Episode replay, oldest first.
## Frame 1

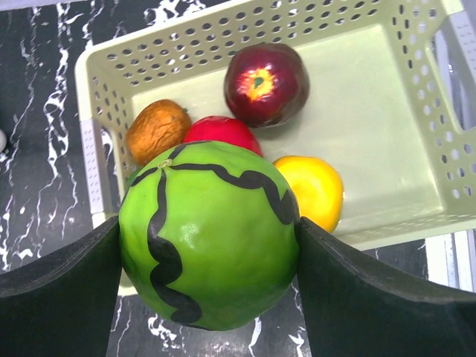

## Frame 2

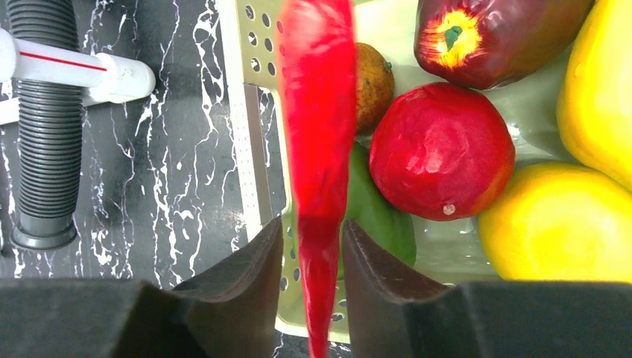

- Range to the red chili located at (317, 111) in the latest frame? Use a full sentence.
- The scene depth at the red chili located at (317, 111) in the latest frame is 12.7 centimetres.
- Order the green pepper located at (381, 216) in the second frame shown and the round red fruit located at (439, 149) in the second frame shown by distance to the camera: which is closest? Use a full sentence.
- Between the green pepper located at (381, 216) in the second frame shown and the round red fruit located at (439, 149) in the second frame shown, the one closer to the camera is the round red fruit.
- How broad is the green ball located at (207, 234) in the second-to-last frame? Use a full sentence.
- The green ball located at (207, 234) in the second-to-last frame is roughly 7.2 centimetres across.
